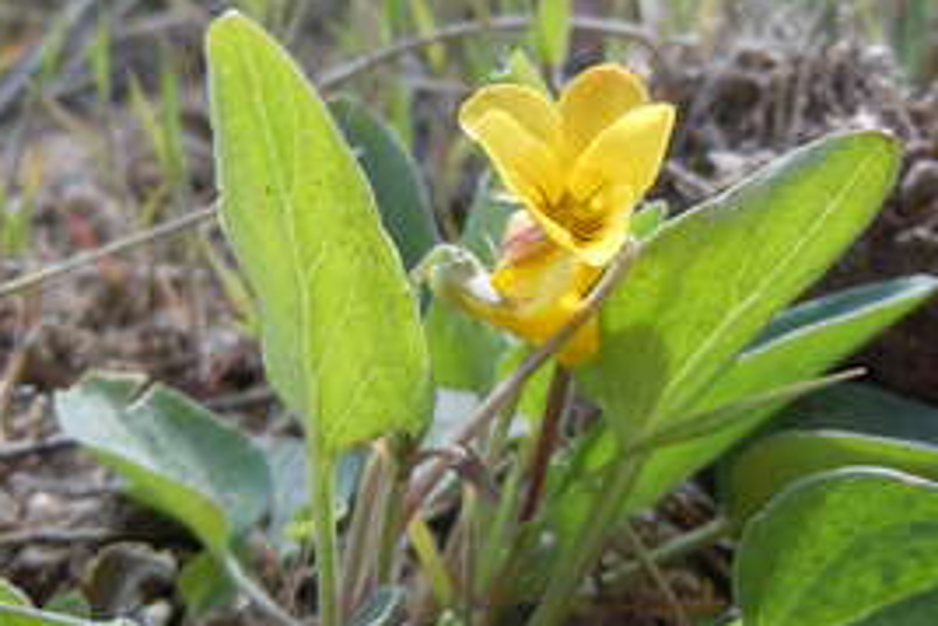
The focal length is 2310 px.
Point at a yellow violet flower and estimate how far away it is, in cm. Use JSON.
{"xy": [575, 155], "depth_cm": 21.8}
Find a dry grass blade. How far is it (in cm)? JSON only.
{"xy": [29, 64], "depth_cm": 36.7}
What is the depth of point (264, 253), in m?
0.21
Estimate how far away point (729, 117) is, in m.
0.29
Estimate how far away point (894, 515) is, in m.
0.21
